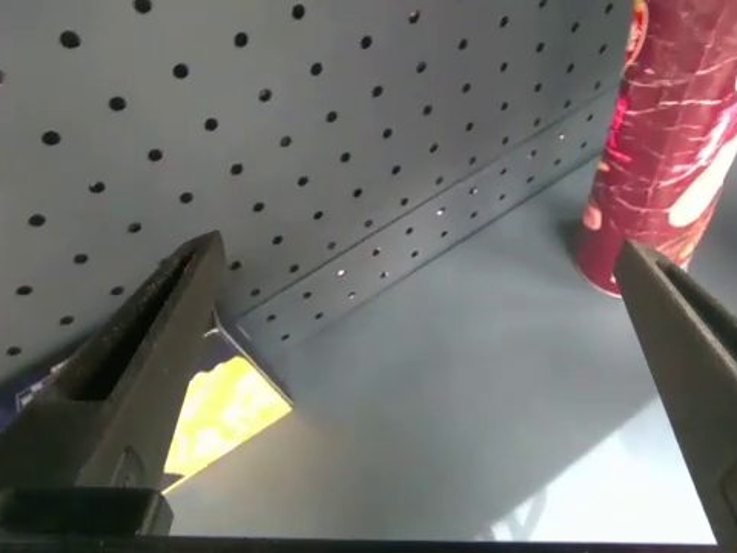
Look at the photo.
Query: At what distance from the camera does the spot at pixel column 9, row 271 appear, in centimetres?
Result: About 20.2 centimetres.
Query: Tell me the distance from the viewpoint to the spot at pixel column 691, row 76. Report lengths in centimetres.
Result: The spot at pixel column 691, row 76 sits about 18.9 centimetres away.
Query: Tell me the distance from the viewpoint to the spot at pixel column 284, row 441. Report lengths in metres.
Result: It's roughly 0.294 metres from the lens.
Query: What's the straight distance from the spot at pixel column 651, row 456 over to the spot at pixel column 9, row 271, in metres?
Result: ~0.307 metres
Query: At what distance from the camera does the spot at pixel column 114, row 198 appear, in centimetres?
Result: Its depth is about 20.6 centimetres.
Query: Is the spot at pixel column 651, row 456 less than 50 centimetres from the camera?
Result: yes
